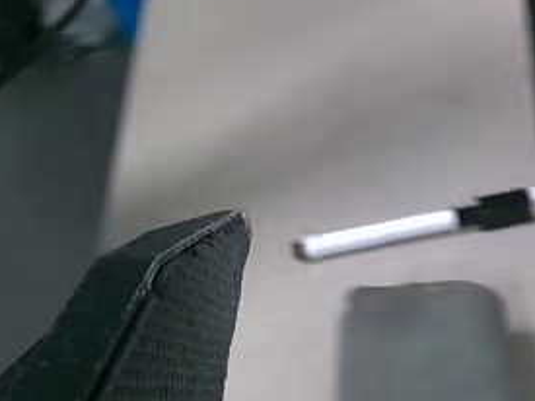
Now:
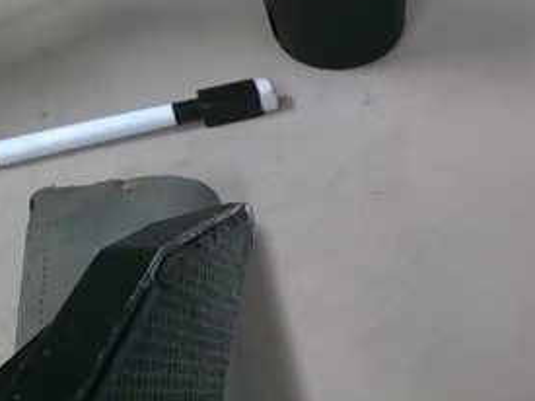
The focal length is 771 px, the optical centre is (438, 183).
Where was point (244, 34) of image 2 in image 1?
[516, 144]
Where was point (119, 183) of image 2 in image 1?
[422, 286]
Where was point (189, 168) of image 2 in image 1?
[472, 271]
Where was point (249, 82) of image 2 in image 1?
[523, 191]
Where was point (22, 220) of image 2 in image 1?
[333, 313]
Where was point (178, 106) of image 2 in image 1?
[462, 211]
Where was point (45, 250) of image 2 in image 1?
[361, 345]
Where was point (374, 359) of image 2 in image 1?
out of view
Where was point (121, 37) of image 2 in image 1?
[405, 143]
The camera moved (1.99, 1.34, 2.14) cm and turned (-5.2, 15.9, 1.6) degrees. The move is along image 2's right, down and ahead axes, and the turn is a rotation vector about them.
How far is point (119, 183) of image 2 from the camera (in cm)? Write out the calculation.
Match in image 1: (422, 286)
Lens distortion: small
With the camera's turn undone = (422, 286) rotated by (5.2, -15.9, -1.6) degrees = (204, 222)
Disparity in x = 204 - 119 = 85 px
Pixels from centre = 204 - 438 = -234 px
Depth = (focal length · move right - pixels from centre · move ahead) / disparity = (771 · 1.99 - (-234) · 2.14) / 85 = (1534.29 - (-500.76)) / 85 = 2035.05 / 85 = 23.9 cm
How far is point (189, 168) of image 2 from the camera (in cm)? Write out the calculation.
Match in image 1: (472, 271)
Lens distortion: small
With the camera's turn undone = (472, 271) rotated by (5.2, -15.9, -1.6) degrees = (257, 204)
Disparity in x = 257 - 189 = 68 px
Pixels from centre = 257 - 438 = -181 px
Depth = (focal length · move right - pixels from centre · move ahead) / disparity = (771 · 1.99 - (-181) · 2.14) / 68 = (1534.29 - (-387.34)) / 68 = 1921.63 / 68 = 28.3 cm
